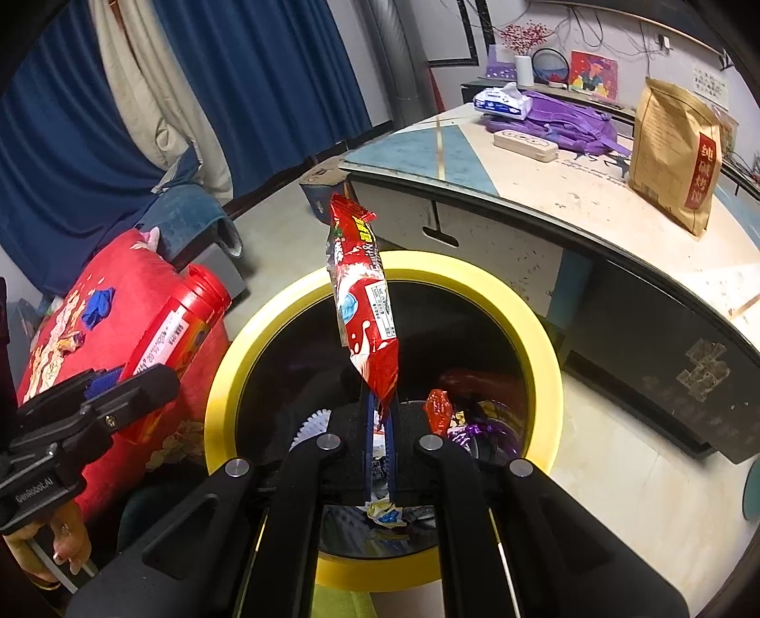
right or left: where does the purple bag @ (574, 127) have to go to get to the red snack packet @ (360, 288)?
Left.
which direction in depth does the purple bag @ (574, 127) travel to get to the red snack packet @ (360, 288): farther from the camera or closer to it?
Closer.
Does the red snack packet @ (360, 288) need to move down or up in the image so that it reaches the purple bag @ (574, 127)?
Up.
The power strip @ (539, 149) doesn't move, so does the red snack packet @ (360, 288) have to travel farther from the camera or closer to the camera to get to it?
Farther.
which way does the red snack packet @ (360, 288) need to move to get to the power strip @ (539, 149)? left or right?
Right.
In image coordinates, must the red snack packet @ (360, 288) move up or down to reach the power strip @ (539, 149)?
Up.
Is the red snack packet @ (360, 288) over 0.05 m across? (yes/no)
No.
